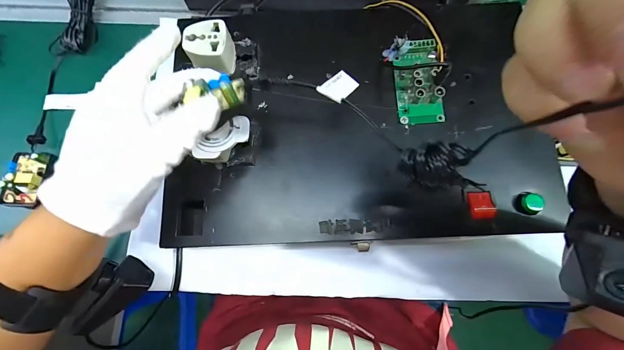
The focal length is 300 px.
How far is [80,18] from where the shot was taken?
1.174ft

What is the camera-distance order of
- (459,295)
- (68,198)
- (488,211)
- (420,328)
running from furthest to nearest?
(420,328), (459,295), (488,211), (68,198)

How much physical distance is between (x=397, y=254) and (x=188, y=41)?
0.922 ft

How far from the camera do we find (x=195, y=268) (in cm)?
30.0

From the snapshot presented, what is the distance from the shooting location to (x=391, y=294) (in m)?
0.293

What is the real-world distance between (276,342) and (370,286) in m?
0.103

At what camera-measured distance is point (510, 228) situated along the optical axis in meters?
0.300

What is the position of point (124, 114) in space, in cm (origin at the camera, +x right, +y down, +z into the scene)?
(-11.7, -3.8, 18.5)

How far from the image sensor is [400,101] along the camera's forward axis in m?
0.275

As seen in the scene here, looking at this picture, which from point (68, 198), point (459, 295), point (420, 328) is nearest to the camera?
point (68, 198)

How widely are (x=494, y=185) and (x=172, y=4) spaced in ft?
1.357

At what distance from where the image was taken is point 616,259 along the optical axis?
119mm

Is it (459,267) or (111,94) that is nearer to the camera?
(111,94)

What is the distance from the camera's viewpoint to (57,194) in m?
0.172

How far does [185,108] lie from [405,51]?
7.87 inches

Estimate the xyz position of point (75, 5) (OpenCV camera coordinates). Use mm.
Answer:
(-283, -203, 356)

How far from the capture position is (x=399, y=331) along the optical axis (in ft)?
1.222

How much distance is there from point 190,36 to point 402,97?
0.643ft

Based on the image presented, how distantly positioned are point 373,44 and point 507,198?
0.187 metres

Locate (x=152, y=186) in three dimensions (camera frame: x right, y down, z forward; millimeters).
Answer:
(-100, 7, 187)

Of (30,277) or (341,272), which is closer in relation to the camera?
(30,277)

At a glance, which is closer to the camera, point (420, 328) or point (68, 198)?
point (68, 198)

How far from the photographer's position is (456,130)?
0.272 m
